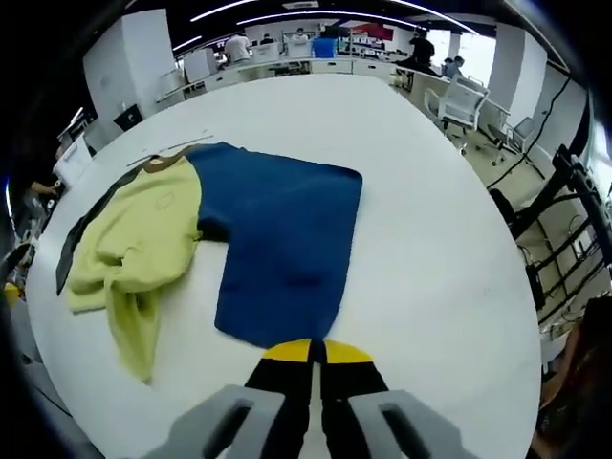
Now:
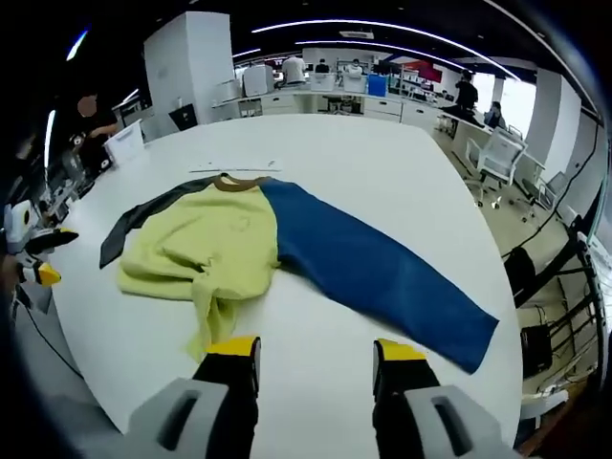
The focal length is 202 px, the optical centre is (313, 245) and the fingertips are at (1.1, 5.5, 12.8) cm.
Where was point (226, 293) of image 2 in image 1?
[131, 284]
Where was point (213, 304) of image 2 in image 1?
[132, 303]
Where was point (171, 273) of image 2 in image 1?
[100, 277]
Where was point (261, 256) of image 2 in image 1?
[180, 230]
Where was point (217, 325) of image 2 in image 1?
[138, 328]
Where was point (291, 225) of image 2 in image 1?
[217, 186]
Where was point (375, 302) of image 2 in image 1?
[324, 256]
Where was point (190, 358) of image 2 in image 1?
[127, 372]
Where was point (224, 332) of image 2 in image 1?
[147, 334]
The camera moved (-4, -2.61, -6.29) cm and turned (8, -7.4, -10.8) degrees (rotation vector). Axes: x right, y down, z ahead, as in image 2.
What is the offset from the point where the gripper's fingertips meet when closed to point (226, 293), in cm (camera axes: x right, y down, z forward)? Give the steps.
Match in image 1: (131, 284)
Lens distortion: too large to triangulate
Depth by eye: about 17.6 cm
Right of the camera: about -8.4 cm
Down from the camera: about 4.5 cm
Offset = (right, down, depth) - fingertips = (-8.4, 4.5, 17.6) - (1.1, 5.5, 12.8) = (-9.5, -1.0, 4.8) cm
If I closed now, would that point be between the fingertips? no
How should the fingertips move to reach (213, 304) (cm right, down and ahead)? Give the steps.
Match in image 1: (132, 303)
Lens distortion: too large to triangulate
Depth by eye: about 18.5 cm
Right of the camera: about -10.4 cm
Down from the camera: about 6.1 cm
Offset = (right, down, depth) - fingertips = (-10.4, 6.1, 18.5) - (1.1, 5.5, 12.8) = (-11.5, 0.6, 5.7) cm
If I closed now, would that point be between the fingertips? no
